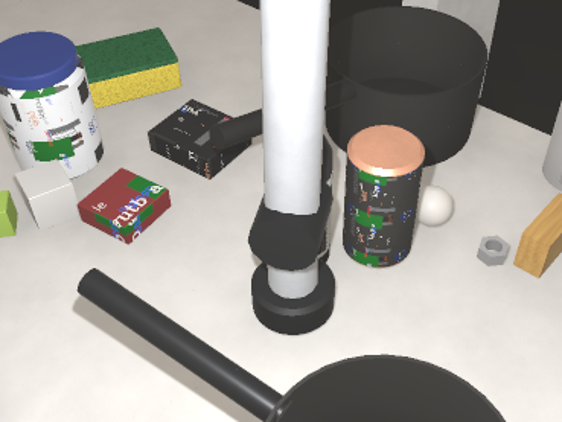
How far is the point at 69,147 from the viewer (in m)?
0.780

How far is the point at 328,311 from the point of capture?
0.658 meters

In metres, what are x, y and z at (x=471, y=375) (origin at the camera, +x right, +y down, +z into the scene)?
(0.158, 0.137, 0.626)

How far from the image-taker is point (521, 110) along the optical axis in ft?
7.364

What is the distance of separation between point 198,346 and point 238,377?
0.116 ft

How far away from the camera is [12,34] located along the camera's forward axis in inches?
40.05

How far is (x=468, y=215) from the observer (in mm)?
760

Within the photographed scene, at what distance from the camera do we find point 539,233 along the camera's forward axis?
2.232ft

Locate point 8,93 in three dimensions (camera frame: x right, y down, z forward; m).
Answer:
(-0.254, -0.109, 0.734)

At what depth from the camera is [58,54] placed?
2.452 ft

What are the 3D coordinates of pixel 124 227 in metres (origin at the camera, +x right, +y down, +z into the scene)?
(-0.147, 0.016, 0.726)

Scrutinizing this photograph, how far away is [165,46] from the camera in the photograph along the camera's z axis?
0.915 meters

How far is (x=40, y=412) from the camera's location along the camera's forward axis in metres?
0.613
